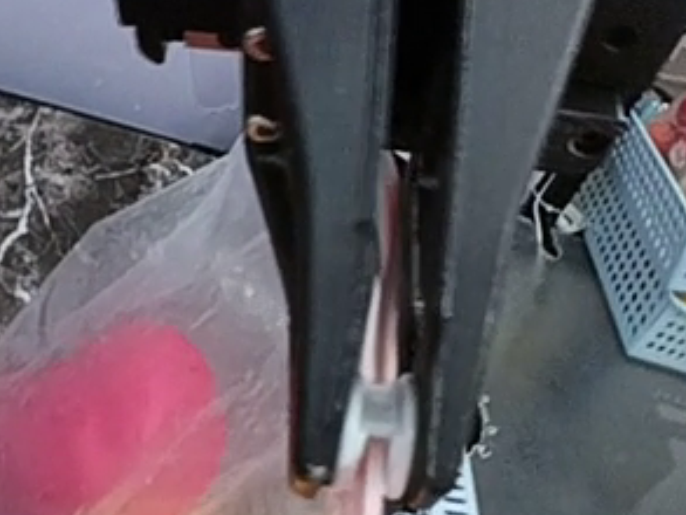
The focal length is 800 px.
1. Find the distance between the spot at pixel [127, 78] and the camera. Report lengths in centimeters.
72
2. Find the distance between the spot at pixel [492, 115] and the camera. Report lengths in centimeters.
9
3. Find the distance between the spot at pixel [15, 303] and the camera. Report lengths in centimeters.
49
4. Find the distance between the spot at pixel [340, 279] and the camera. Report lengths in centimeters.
9
